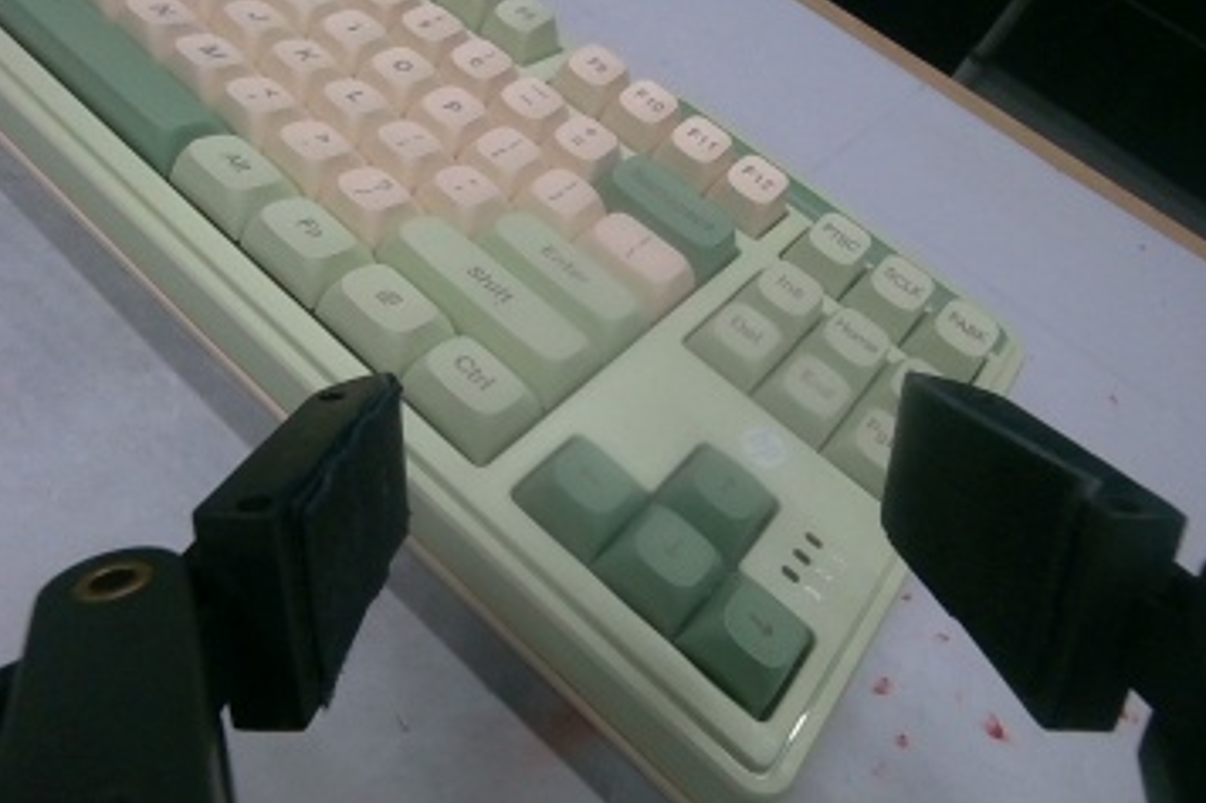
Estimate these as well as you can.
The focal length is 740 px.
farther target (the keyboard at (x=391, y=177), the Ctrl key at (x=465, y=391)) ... The keyboard
